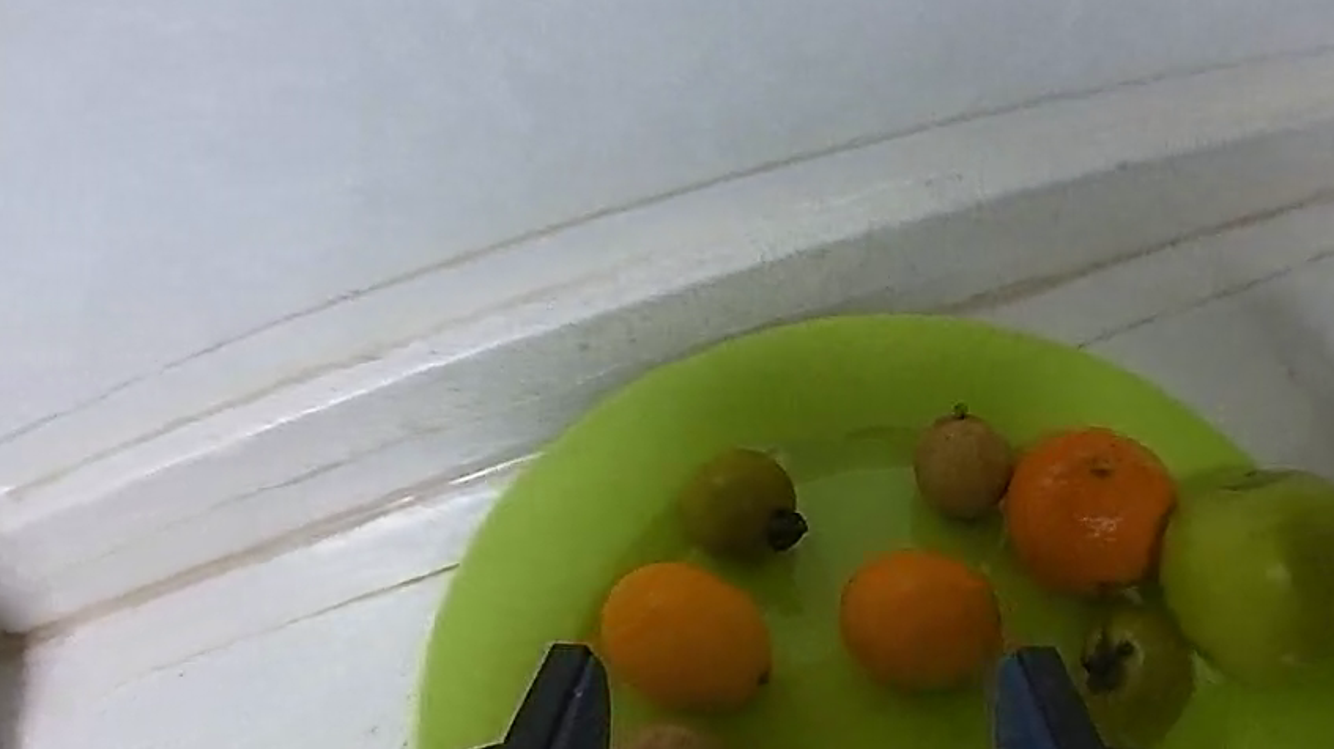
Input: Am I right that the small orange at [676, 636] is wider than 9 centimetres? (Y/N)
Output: N
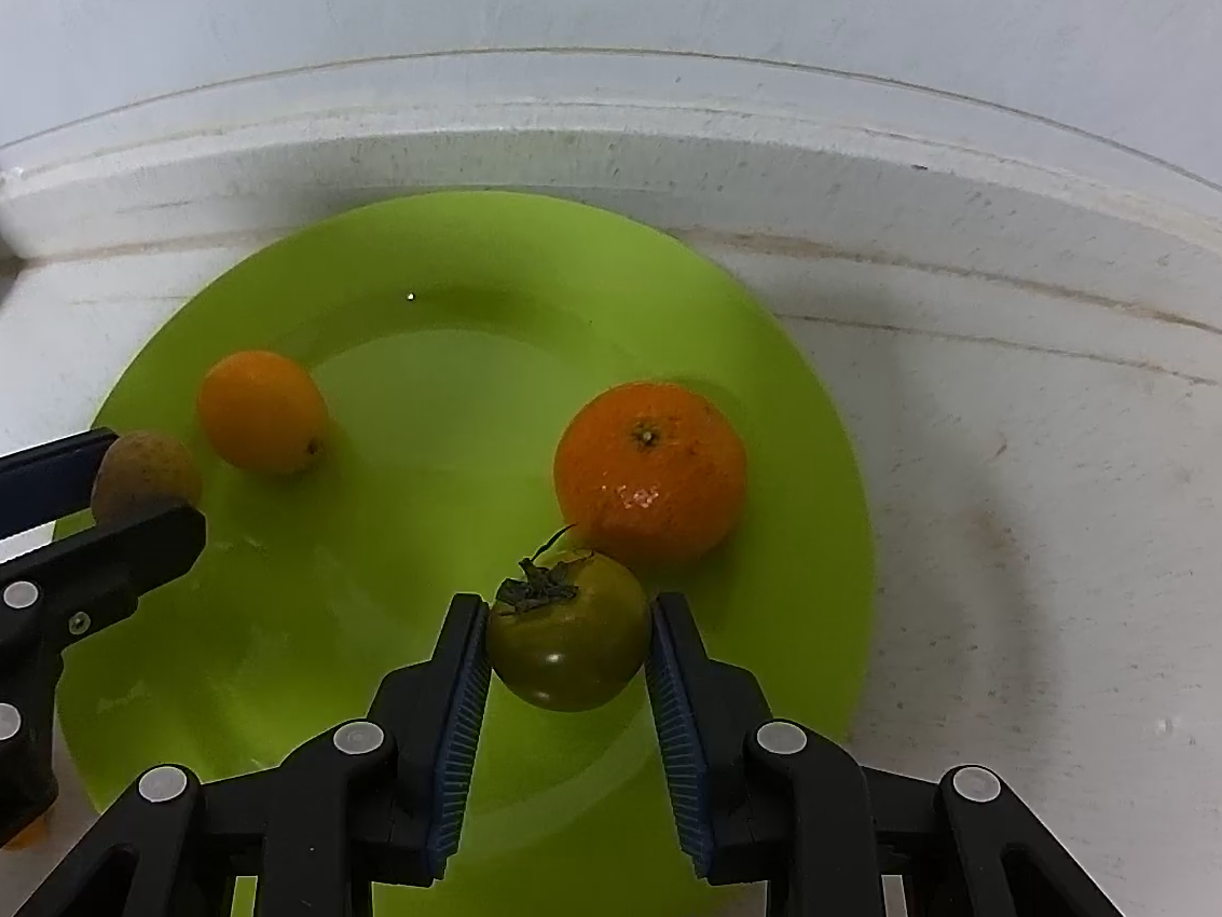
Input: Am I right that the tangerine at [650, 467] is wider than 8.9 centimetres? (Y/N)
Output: N
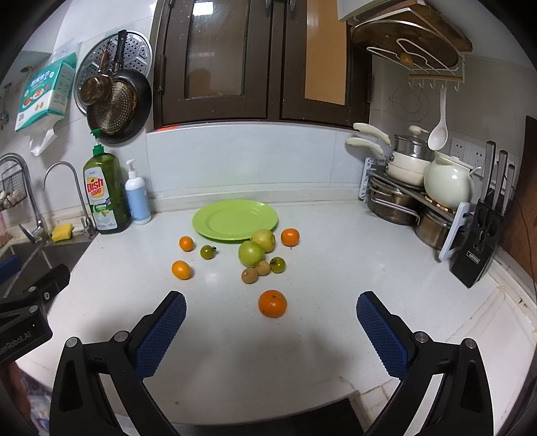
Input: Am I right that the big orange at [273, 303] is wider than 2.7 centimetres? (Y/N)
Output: Y
